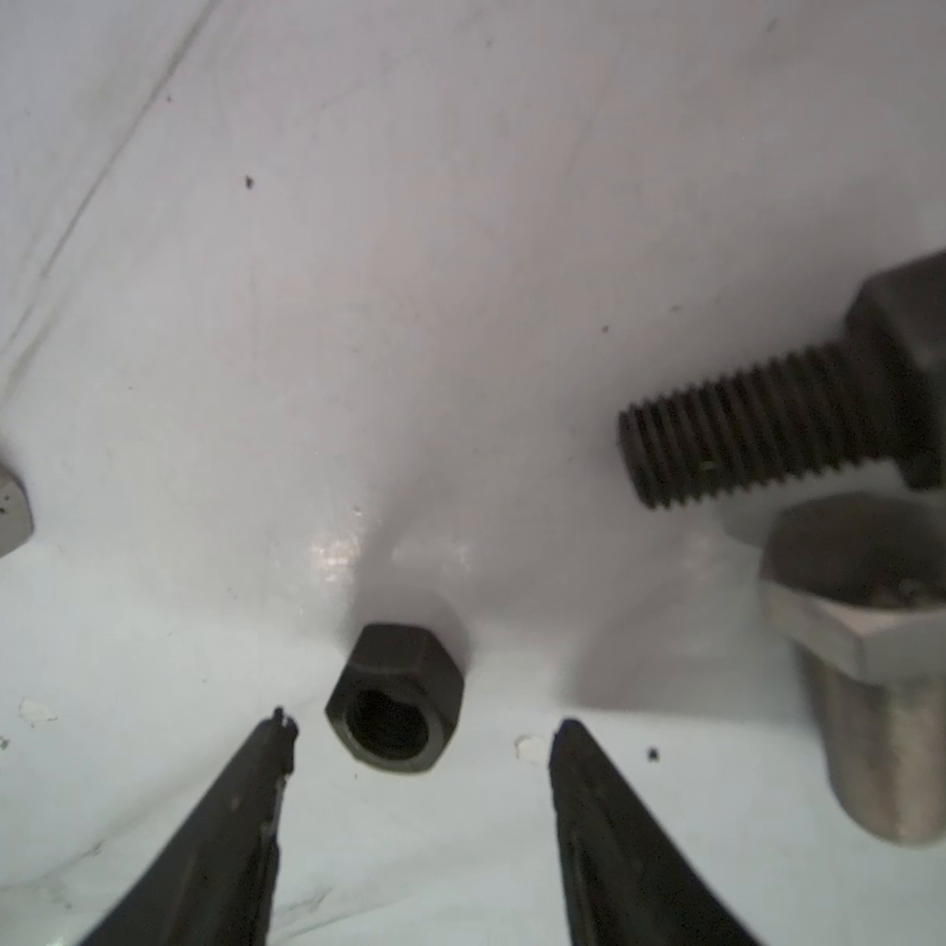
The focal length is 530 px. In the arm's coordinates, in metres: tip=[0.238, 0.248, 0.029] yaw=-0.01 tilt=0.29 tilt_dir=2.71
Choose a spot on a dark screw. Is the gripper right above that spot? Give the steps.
Dark screw: at (825, 400)
Where the gripper would land: (416, 728)
Gap right in the image ≈ 0.050 m
Gap up in the image ≈ 0.064 m
Image right, in the arm's axes = (cos(yaw), sin(yaw)) = (cos(-0.01), sin(-0.01)) = (1.000, -0.010)
Image up, in the arm's axes = (-sin(yaw), cos(yaw)) = (0.010, 1.000)
Move = gap right × image right + gap up × image up = 0.050 × (1.000, -0.010) + 0.064 × (0.010, 1.000) = (0.051, 0.064) m
New position = tip + move = (0.238, 0.248) + (0.051, 0.064) = (0.289, 0.312) m
Length of the move = √(0.051² + 0.064²) = 0.082 m
Lined up (within 0.02 m)? 0.082 ≥ 0.02, so no
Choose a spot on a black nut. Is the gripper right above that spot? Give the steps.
Black nut: at (393, 696)
Where the gripper would land: (416, 728)
Gap right in the image ≈ -0.004 m
Gap up in the image ≈ 0.006 m
Image right, in the arm's axes = (cos(yaw), sin(yaw)) = (cos(-0.01), sin(-0.01)) = (1.000, -0.010)
Image up, in the arm's axes = (-sin(yaw), cos(yaw)) = (0.010, 1.000)
Move = gap right × image right + gap up × image up = -0.004 × (1.000, -0.010) + 0.006 × (0.010, 1.000) = (-0.004, 0.006) m
New position = tip + move = (0.238, 0.248) + (-0.004, 0.006) = (0.234, 0.254) m
Length of the move = √((-0.004)² + 0.006²) = 0.007 m
Lined up (within 0.02 m)? 0.007 < 0.02, so yes
